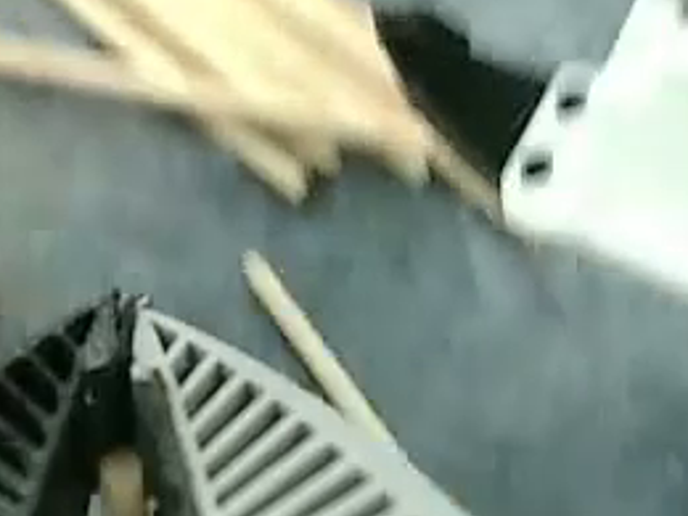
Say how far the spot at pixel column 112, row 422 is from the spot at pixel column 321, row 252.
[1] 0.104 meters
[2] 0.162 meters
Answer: [2]
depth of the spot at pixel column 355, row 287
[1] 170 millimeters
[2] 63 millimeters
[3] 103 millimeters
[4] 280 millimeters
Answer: [4]
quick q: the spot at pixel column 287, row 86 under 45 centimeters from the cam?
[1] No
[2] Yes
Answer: [2]
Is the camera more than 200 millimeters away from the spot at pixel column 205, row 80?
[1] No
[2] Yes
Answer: [2]
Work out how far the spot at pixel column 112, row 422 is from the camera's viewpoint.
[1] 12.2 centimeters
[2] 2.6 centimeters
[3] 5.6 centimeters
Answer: [1]
